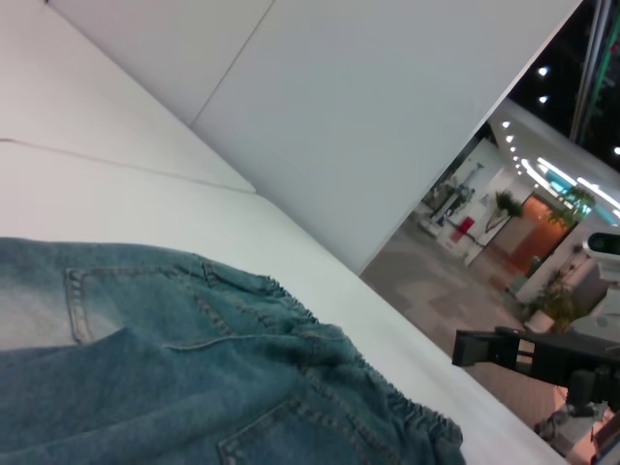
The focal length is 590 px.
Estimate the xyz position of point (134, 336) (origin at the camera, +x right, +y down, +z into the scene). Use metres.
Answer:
(-0.086, 0.051, 0.303)

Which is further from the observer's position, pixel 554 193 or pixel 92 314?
pixel 554 193

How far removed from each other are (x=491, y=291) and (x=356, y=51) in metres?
5.613

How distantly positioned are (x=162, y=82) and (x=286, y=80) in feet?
0.785

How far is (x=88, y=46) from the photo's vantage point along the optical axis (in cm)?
104.8

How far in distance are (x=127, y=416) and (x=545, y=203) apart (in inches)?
245.40

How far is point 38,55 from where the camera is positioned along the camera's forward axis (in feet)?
2.587

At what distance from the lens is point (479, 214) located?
6193 millimetres

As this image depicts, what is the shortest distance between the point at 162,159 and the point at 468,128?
0.434 meters

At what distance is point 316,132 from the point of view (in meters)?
0.940

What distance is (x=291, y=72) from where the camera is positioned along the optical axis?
95.9cm

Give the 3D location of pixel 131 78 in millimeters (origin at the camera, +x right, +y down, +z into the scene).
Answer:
(-307, -282, 1062)

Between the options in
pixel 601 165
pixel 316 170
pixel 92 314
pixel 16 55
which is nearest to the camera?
pixel 92 314

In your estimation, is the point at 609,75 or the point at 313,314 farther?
the point at 609,75

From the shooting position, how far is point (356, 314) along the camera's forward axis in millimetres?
715

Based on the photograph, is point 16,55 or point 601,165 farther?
point 601,165

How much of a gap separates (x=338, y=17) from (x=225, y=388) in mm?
736

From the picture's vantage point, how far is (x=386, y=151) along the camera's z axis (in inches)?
35.34

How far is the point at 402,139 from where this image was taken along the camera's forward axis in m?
0.889

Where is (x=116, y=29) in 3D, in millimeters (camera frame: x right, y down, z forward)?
(-340, -377, 1084)

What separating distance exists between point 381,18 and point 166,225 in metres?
0.532

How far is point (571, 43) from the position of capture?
5.017m

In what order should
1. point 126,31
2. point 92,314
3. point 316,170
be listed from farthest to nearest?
point 126,31 → point 316,170 → point 92,314
